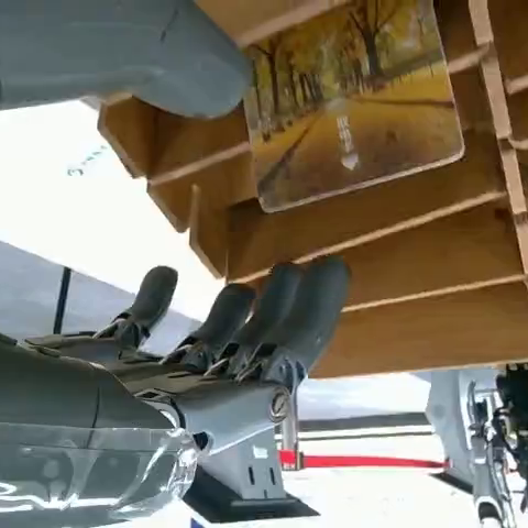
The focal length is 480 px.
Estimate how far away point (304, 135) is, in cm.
13.1
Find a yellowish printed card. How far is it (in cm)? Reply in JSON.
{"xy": [351, 110], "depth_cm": 12.4}
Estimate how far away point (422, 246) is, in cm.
17.5
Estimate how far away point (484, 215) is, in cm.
17.0
